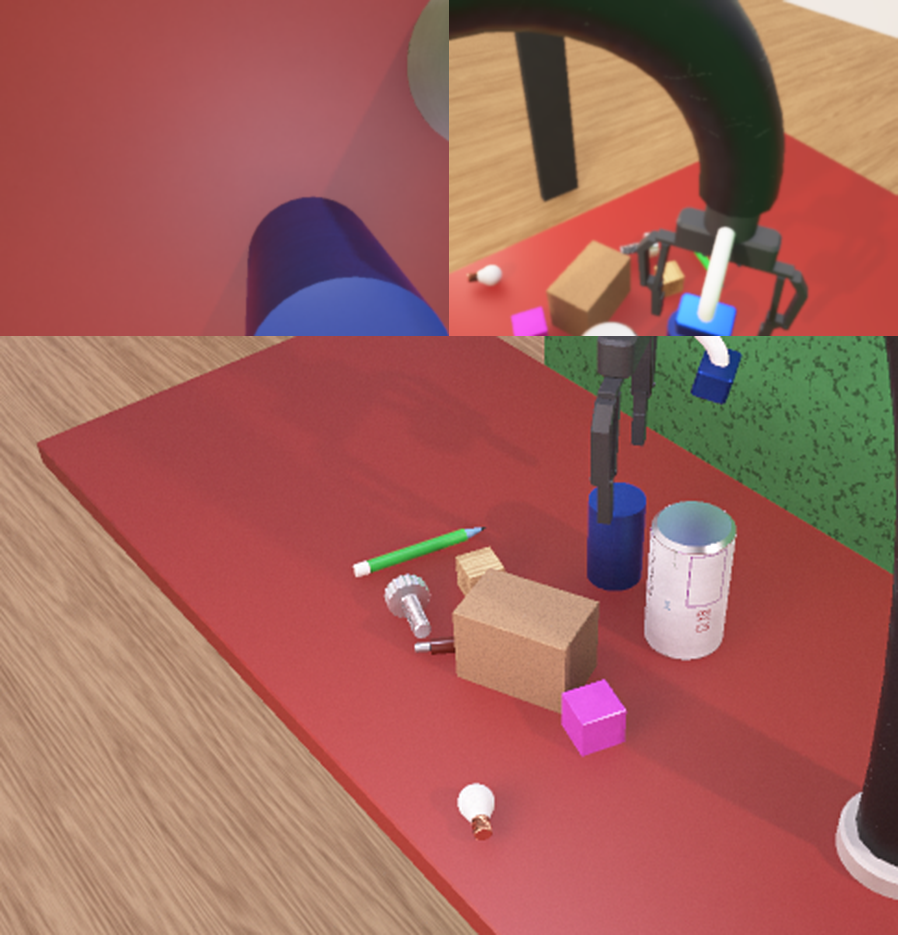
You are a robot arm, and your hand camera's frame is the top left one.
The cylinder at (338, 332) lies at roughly 4.4in from the camera.
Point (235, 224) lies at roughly 7.7in from the camera.
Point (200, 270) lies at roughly 7.9in from the camera.
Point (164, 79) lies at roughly 7.4in from the camera.
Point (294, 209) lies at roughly 7.1in from the camera.
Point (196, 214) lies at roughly 7.7in from the camera.
